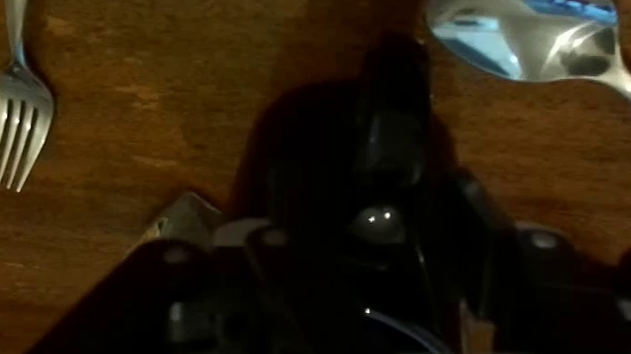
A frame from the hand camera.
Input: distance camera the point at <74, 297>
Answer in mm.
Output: 350 millimeters
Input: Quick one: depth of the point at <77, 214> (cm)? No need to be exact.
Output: 30 centimeters
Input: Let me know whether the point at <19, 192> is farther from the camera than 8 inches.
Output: yep
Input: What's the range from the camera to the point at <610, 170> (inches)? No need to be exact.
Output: 10 inches
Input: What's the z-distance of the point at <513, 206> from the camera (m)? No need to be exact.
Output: 0.27 meters
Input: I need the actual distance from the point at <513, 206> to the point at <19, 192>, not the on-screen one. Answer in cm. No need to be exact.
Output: 22 centimeters
